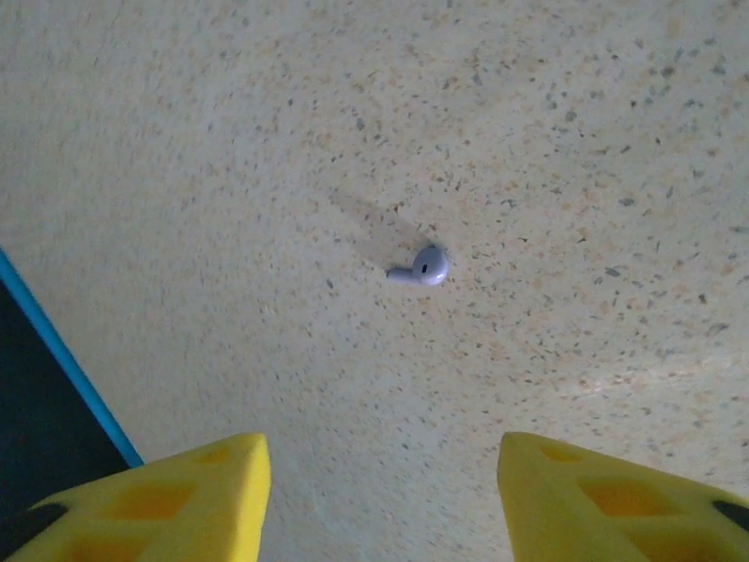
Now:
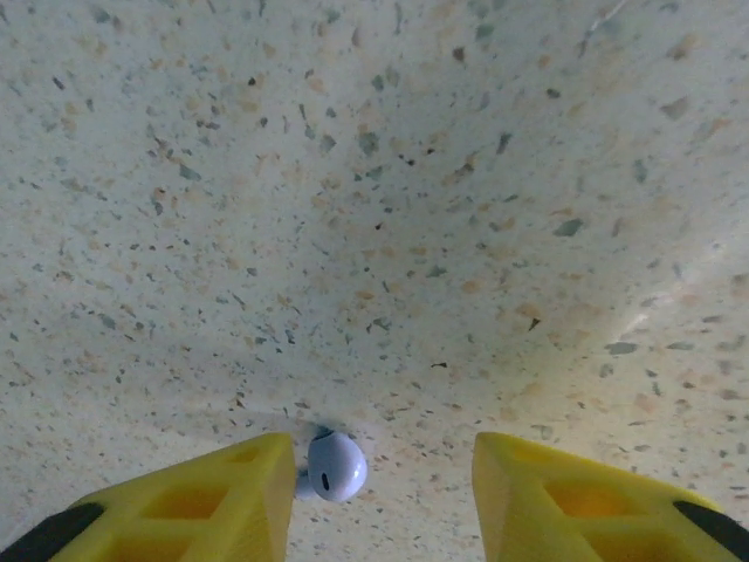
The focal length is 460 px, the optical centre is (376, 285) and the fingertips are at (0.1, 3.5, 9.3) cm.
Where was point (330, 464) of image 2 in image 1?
[431, 262]
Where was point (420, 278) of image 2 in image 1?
[547, 190]
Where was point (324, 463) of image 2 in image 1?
[429, 258]
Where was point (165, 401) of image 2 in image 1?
[352, 185]
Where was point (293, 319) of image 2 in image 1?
[468, 177]
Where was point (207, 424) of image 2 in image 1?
[364, 211]
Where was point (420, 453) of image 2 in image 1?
[475, 286]
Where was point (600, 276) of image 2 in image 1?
[625, 232]
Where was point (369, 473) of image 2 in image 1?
[436, 285]
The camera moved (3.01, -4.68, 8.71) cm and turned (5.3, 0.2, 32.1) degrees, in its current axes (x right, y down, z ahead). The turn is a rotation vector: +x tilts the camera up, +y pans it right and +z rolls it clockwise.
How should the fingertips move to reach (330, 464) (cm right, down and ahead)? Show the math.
Match in image 1: (431, 262)
Lens distortion: small
With the camera's turn undone = (431, 262) rotated by (-5.3, -0.2, -32.1) degrees = (420, 277)
Disparity in y = 277 - 464 = -187 px
Pixels from centre = 277 - 285 = -8 px
Depth = (focal length × move down - pixels from centre × move ahead) / disparity = (460 × (-4.68) - (-8) × 8.71) / (-187) = (-2152.8 - (-69.68)) / (-187) = -2083.12 / (-187) = 11.1 cm
Right of the camera = (x - centre x) × depth / focal length = (330 - 376) × 11.1 / 460 = -1.1 cm
Down from the camera = (y - centre y) × depth / focal length = (464 - 285) × 11.1 / 460 = 4.3 cm
Offset = (right, down, depth) - fingertips = (-1.1, 4.3, 11.1) - (0.1, 3.5, 9.3) = (-1.2, 0.8, 1.8) cm
Between the fingers? maybe
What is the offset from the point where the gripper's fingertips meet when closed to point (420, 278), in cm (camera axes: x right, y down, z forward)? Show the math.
Match in image 1: (547, 190)
Lens distortion: small
With the camera's turn undone = (547, 190) rotated by (-5.3, -0.2, -32.1) degrees = (478, 158)
Disparity in y = 158 - 278 = -120 px
Pixels from centre = 158 - 285 = -127 px
Depth = (focal length × move down - pixels from centre × move ahead) / disparity = (460 × (-4.68) - (-127) × 8.71) / (-120) = (-2152.8 - (-1106.17)) / (-120) = -1046.63 / (-120) = 8.7 cm
Right of the camera = (x - centre x) × depth / focal length = (420 - 376) × 8.7 / 460 = 0.8 cm
Down from the camera = (y - centre y) × depth / focal length = (278 - 285) × 8.7 / 460 = -0.1 cm
Offset = (right, down, depth) - fingertips = (0.8, -0.1, 8.7) - (0.1, 3.5, 9.3) = (0.7, -3.6, -0.6) cm
Between the fingers? no
